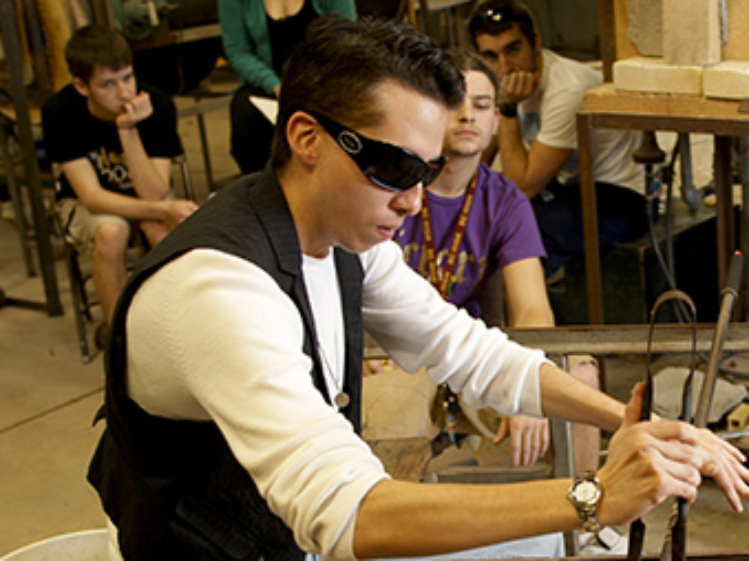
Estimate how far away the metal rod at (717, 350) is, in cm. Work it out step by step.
Opposite edges: (741, 250), (700, 428)
Physical size ≈ 24.8 cm
Size in pixels = √((741 − 700)² + (428 − 250)²) = 183 px
Focal length ≈ 1330 px
Distance = focal length × physical size / size in pixels = 1330 × 24.8 / 183 = 180.2 cm
